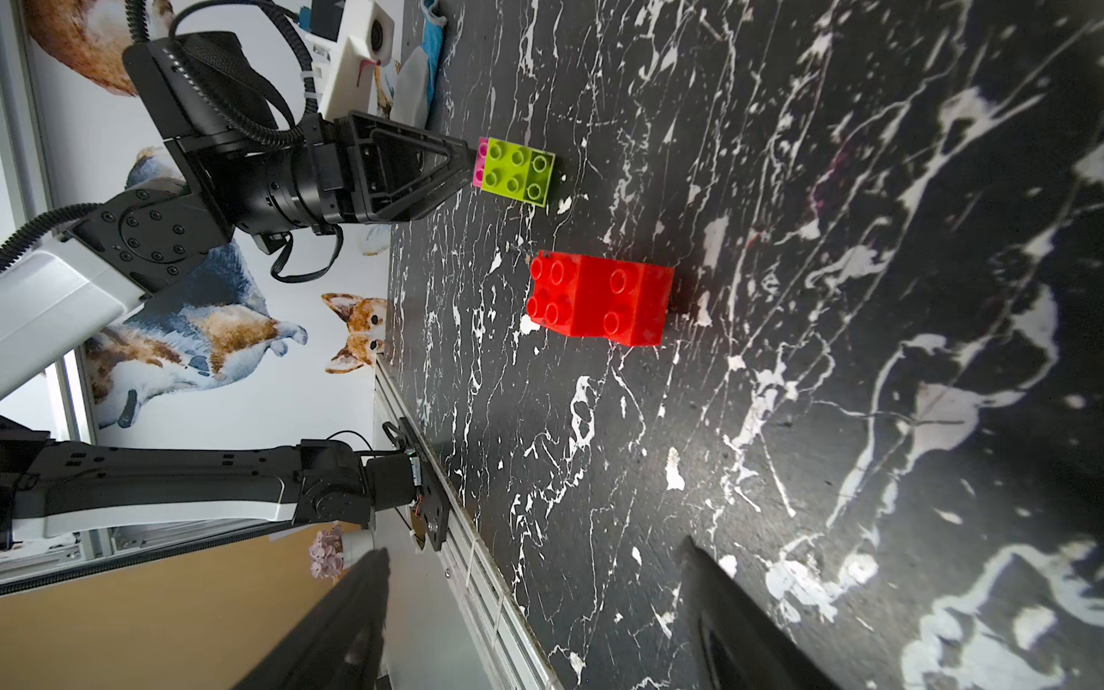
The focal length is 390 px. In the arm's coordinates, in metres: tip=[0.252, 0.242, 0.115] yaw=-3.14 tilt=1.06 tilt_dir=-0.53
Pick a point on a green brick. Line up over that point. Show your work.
Green brick: pixel (519, 166)
Spot straight below the gripper: (761, 489)
Gap right in the picture ~ -0.144 m
Gap up in the picture ~ 0.163 m
Picture right, in the arm's axes = (cos(yaw), sin(yaw)) = (cos(-3.14), sin(-3.14)) = (-1.000, -0.002)
Picture up, in the arm's axes = (-sin(yaw), cos(yaw)) = (0.002, -1.000)
Move = gap right * picture right + gap up * picture up = -0.144 * (-1.000, -0.002) + 0.163 * (0.002, -1.000) = (0.144, -0.163) m
Goal = tip + move = (0.252, 0.242) + (0.144, -0.163) = (0.396, 0.079) m
Length of the move = sqrt(0.144**2 + (-0.163)**2) = 0.217 m
Lined up before moving (within 0.02 m)? 0.217 >= 0.02, so no
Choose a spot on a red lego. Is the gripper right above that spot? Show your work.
Red lego: pixel (595, 298)
Spot straight below the gripper: (761, 489)
Gap right in the picture ~ -0.043 m
Gap up in the picture ~ 0.070 m
Picture right, in the arm's axes = (cos(yaw), sin(yaw)) = (cos(-3.14), sin(-3.14)) = (-1.000, -0.002)
Picture up, in the arm's axes = (-sin(yaw), cos(yaw)) = (0.002, -1.000)
Move = gap right * picture right + gap up * picture up = -0.043 * (-1.000, -0.002) + 0.070 * (0.002, -1.000) = (0.043, -0.070) m
Goal = tip + move = (0.252, 0.242) + (0.043, -0.070) = (0.295, 0.172) m
Length of the move = sqrt(0.043**2 + (-0.070)**2) = 0.082 m
Lined up (within 0.02 m)? 0.082 >= 0.02, so no
